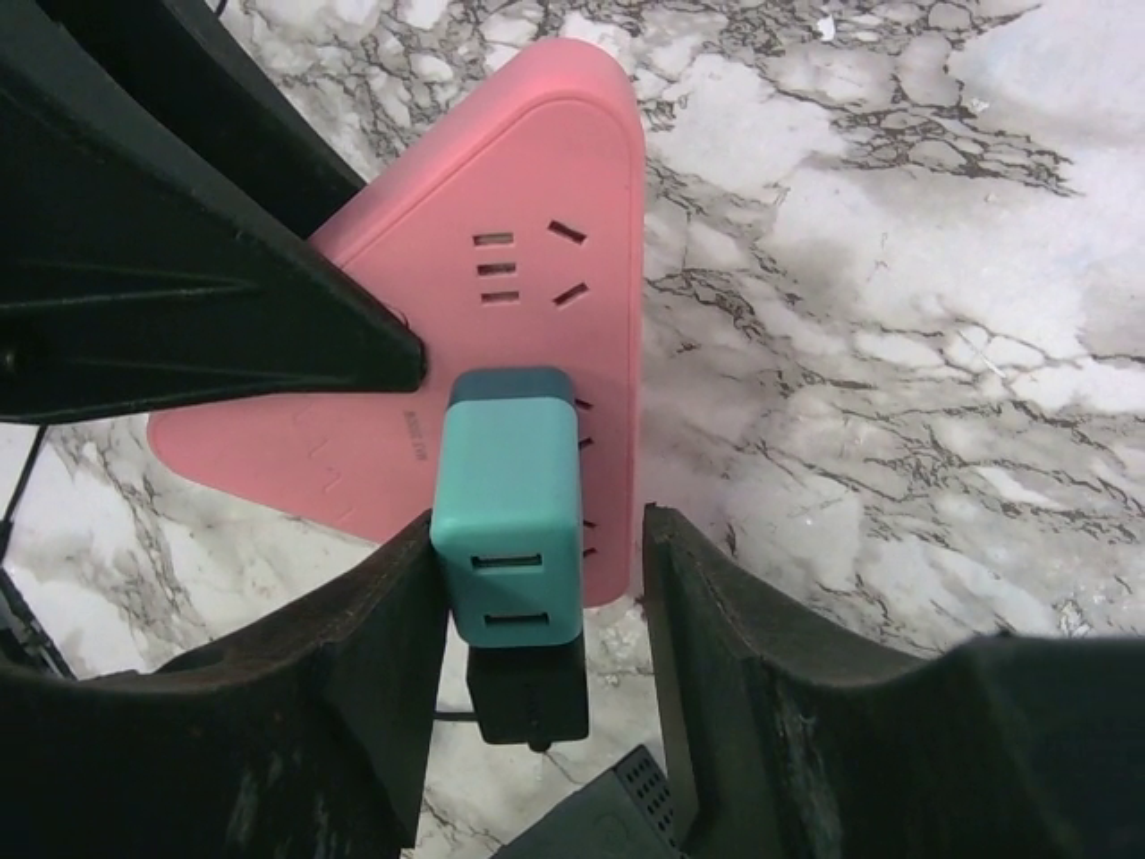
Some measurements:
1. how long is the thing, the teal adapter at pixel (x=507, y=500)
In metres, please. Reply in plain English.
I make the teal adapter at pixel (x=507, y=500) about 0.056 metres.
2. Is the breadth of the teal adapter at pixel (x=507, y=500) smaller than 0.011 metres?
Nope.
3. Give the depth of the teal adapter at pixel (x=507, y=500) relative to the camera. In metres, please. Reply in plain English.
0.122 metres or so.
